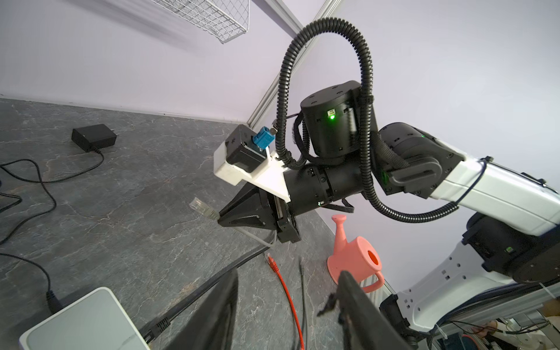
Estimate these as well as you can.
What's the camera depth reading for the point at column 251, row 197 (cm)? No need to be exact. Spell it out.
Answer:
Twenty-four centimetres
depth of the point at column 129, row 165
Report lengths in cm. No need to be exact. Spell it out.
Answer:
Thirty-nine centimetres
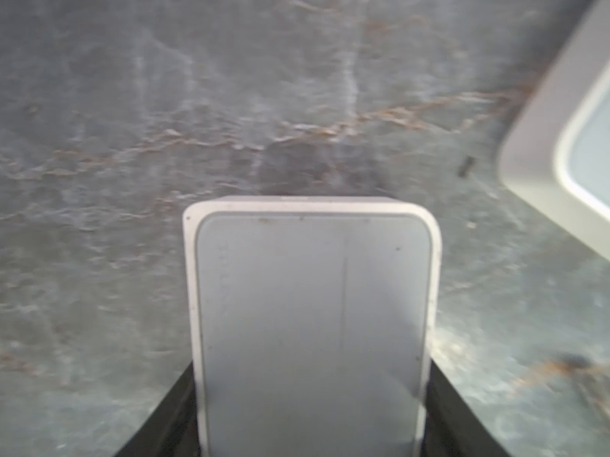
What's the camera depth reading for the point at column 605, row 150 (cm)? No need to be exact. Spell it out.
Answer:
Seven centimetres
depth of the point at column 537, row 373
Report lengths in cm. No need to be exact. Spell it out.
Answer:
Ten centimetres
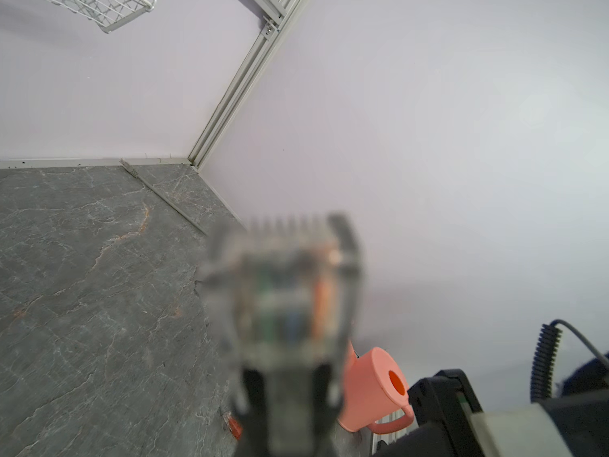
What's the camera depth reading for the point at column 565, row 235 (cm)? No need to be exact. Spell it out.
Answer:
Fifty-nine centimetres
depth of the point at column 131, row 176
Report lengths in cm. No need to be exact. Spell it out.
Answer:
Fifty-two centimetres
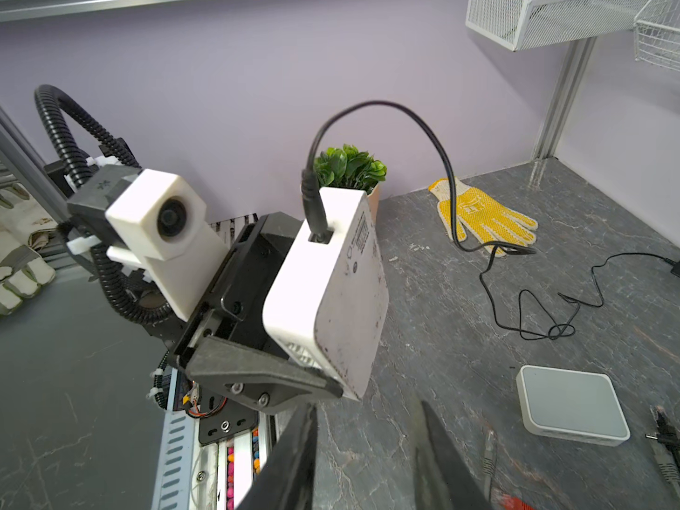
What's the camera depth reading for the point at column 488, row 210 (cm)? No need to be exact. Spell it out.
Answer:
Sixty-one centimetres
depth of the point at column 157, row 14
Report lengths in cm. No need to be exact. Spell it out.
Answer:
Forty-five centimetres
